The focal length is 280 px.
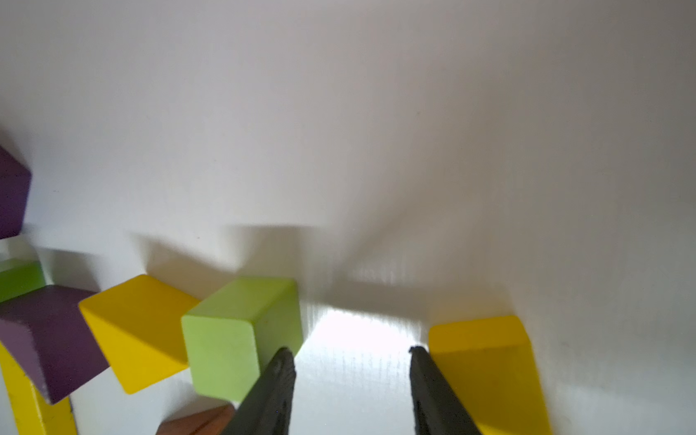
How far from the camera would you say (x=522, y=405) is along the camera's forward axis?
3.29 inches

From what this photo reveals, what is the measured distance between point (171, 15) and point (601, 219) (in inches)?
6.51

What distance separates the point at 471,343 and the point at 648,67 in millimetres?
88

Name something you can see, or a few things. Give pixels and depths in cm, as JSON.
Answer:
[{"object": "brown wooden wedge", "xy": [189, 433], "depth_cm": 14.2}]

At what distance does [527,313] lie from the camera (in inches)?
3.87

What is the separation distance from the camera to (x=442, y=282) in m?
0.103

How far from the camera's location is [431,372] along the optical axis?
0.276 ft

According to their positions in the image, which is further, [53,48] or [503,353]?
[53,48]

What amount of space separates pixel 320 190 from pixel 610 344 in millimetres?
110

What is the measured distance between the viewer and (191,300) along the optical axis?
0.130 metres

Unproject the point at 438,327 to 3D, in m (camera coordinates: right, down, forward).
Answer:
(0.033, 0.037, 0.102)

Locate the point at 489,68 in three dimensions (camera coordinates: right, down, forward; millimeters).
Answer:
(44, -43, 84)

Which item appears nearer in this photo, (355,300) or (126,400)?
(355,300)

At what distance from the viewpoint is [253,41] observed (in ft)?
0.323

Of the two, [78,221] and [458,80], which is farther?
[78,221]

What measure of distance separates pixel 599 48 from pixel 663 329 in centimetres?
8.3

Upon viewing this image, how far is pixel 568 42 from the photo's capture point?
0.255ft

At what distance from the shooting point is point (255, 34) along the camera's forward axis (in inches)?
3.85
